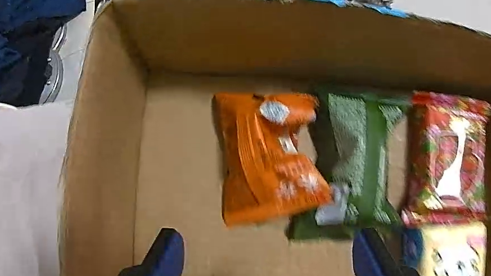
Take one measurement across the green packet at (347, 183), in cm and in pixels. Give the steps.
Real size ~ 10.8 cm
Opposite edges: (343, 238), (354, 93)
Size in the image = sqrt((354 - 343)**2 + (238 - 93)**2) = 145 px
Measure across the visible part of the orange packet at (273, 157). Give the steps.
Real size ~ 8.4 cm
Opposite edges: (269, 96), (277, 217)
Size in the image = sqrt((277 - 269)**2 + (217 - 96)**2) = 121 px
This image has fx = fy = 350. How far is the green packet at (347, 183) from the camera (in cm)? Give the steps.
Depth = focal length * real size / size in the image = 350 * 10.8 / 145 = 26.1 cm
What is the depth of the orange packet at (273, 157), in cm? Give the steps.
Depth = focal length * real size / size in the image = 350 * 8.4 / 121 = 24.3 cm
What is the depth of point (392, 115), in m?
0.243
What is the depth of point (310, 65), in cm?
24.9
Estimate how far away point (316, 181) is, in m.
0.230
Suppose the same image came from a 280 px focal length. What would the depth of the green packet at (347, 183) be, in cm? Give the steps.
Depth = focal length * real size / size in the image = 280 * 10.8 / 145 = 20.9 cm
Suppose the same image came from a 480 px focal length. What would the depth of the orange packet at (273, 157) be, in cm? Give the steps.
Depth = focal length * real size / size in the image = 480 * 8.4 / 121 = 33.3 cm
